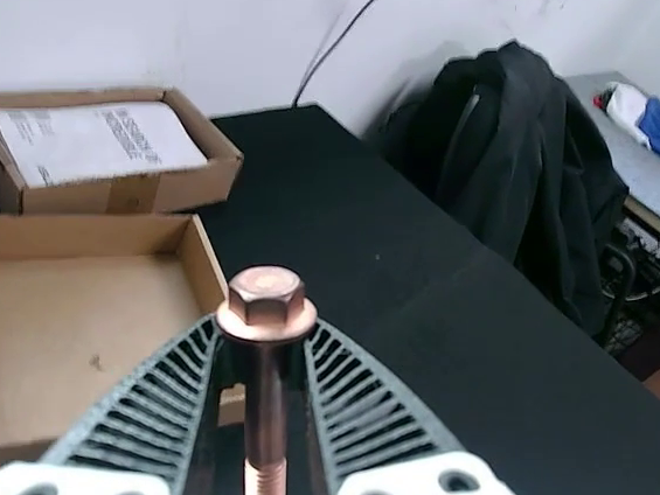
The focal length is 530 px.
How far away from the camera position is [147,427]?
0.289 feet

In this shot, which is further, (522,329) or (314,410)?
(522,329)

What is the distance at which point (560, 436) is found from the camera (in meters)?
0.483

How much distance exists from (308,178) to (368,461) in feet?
1.741

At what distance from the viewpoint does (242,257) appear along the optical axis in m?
0.452

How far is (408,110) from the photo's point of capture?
2.963ft

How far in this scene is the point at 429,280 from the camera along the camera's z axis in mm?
566

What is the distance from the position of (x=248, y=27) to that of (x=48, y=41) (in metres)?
0.215

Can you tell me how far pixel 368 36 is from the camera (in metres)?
0.726

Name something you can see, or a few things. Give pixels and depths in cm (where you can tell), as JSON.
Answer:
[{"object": "copper bolt", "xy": [259, 349], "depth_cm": 11.3}, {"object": "dark bag", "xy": [523, 174]}]

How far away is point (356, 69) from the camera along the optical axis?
0.761m

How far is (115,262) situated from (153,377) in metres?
0.300

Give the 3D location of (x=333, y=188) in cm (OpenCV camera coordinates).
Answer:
(0.4, -6.8, 61.3)

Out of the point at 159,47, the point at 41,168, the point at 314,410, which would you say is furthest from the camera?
the point at 159,47

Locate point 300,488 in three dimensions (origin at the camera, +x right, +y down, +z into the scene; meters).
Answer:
(-0.018, 0.149, 0.333)

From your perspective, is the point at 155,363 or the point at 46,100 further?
the point at 46,100

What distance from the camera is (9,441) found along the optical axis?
0.803 feet

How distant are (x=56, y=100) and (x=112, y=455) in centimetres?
41.3
